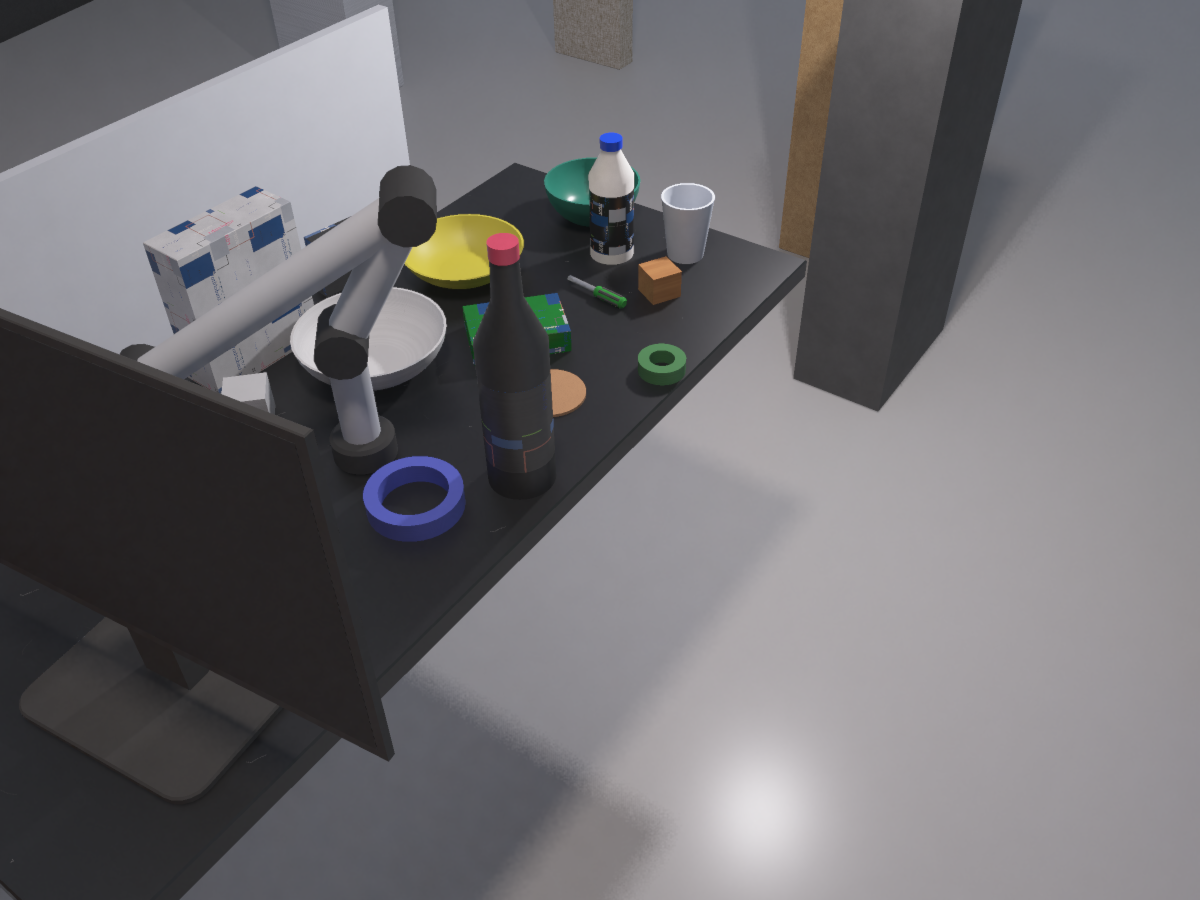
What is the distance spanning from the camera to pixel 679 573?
7.023 ft

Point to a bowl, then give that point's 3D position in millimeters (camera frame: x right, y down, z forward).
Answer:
[458,251], at (-202, -283, 1561)

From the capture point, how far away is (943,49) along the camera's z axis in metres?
1.938

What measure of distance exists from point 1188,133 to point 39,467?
3654 millimetres

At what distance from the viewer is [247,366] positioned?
1346mm

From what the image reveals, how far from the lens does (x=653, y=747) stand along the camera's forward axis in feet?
6.079

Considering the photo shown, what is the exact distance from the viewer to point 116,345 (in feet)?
5.159

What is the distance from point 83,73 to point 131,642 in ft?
11.742

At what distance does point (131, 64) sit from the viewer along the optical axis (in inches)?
157.49

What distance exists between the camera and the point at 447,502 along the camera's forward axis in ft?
3.798

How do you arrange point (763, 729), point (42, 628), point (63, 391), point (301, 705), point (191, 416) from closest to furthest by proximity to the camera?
point (191, 416) → point (63, 391) → point (301, 705) → point (42, 628) → point (763, 729)

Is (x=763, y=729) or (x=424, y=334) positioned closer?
(x=424, y=334)

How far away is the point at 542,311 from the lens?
1.400 meters

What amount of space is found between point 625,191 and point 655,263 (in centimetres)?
10.5

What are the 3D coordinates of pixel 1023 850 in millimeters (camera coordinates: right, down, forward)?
(660, 625, 1707)

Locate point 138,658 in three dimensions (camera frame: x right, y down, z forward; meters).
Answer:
(-0.434, 0.196, 1.029)

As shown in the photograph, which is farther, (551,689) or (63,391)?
(551,689)

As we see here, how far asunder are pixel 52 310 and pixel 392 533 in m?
0.667
